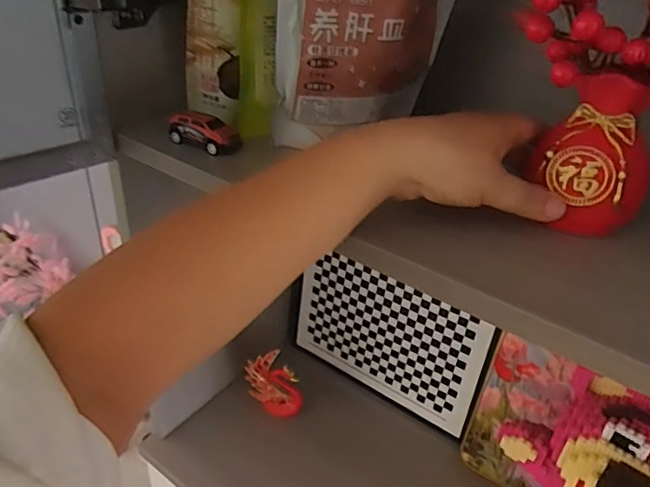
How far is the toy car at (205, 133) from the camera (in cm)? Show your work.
Edges: (168, 121), (241, 145)
Physical size ≈ 6.5 cm
Apparent size = √((241 - 168)² + (145 - 121)²) = 77 px
Focal length ≈ 530 px
Distance = focal length · physical size / apparent size = 530 · 6.5 / 77 = 44.7 cm
